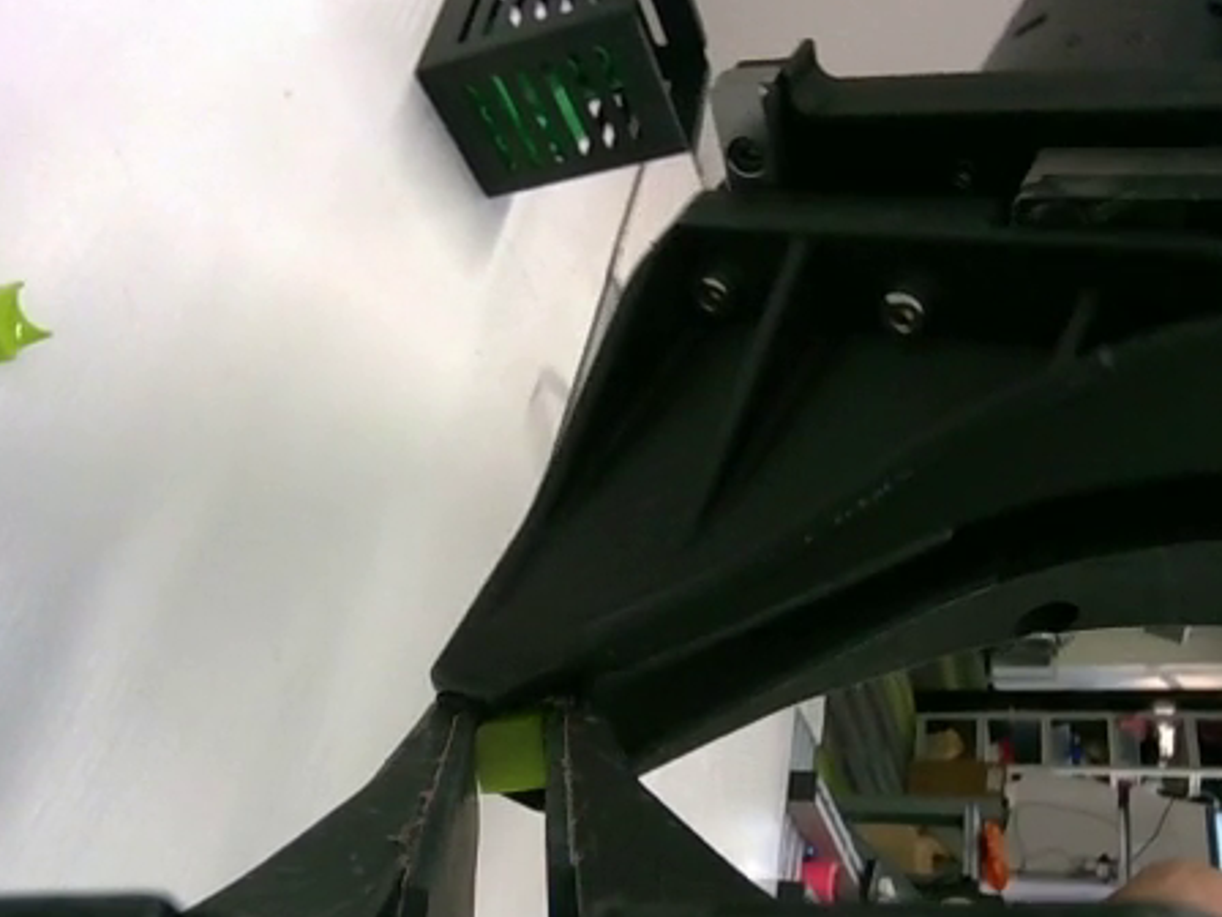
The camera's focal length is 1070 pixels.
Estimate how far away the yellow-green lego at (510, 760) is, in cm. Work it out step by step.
Real span ≈ 1.0 cm
Opposite edges: (509, 717), (512, 796)
Span in the image = √((512 − 509)² + (796 − 717)²) = 79 px
Depth = focal length × real span ÷ span in the image = 1070 × 1.0 ÷ 79 = 13.5 cm
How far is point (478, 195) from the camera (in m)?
0.523
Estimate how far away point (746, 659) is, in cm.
14.8
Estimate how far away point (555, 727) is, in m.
0.128
